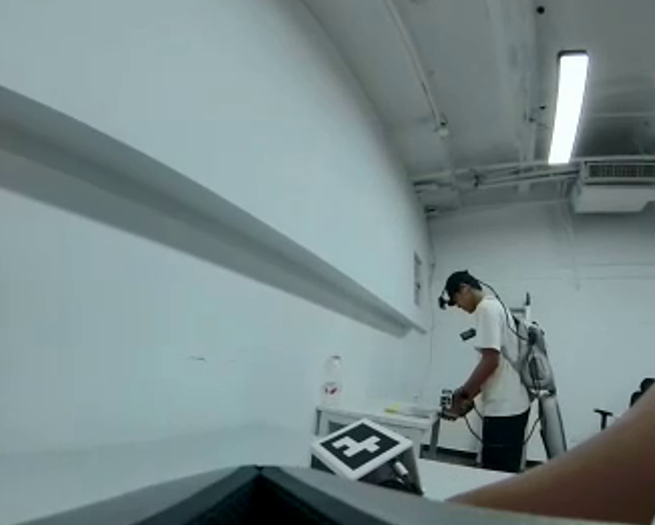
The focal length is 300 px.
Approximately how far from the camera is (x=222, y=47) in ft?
3.176

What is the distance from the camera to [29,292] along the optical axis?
462 millimetres

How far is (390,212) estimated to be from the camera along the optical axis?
247.7 centimetres

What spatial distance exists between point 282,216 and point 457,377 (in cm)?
303.4

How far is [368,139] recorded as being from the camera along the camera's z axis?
2238mm

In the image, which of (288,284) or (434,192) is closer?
(288,284)

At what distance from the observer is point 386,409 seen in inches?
61.88

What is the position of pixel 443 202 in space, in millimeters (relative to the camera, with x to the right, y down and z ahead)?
(1409, -744, 3766)

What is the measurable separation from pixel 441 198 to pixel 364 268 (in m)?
2.303

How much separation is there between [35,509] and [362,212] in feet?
6.311

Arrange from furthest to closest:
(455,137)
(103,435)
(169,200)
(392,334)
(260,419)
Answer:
(455,137), (392,334), (260,419), (169,200), (103,435)

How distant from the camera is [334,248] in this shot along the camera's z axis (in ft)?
4.943

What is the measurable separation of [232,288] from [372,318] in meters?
1.465

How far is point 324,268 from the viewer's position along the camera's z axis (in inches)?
58.98

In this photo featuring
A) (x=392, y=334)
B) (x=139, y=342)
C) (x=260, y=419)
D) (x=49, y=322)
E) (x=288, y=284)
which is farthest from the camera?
(x=392, y=334)

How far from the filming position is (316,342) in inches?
61.11

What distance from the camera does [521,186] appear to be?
3406 millimetres

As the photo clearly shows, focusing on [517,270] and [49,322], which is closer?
[49,322]

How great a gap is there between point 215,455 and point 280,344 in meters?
0.667

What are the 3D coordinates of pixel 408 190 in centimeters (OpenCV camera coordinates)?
(84.1, -74.6, 320.0)

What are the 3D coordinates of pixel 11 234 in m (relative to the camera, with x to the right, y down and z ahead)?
(-0.670, -0.094, 0.442)

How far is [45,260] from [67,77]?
0.431 m
